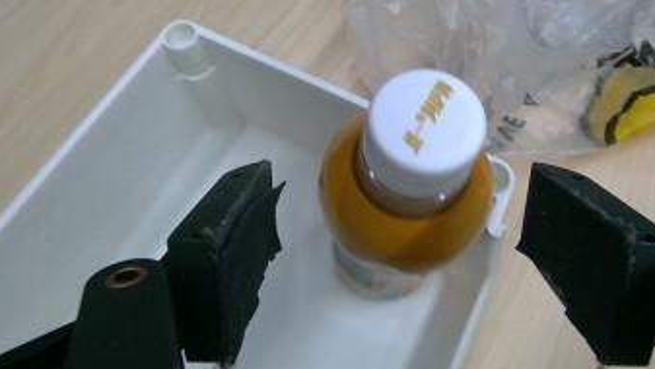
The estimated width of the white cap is 1.1 in.
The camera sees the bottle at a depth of 3.9 in.
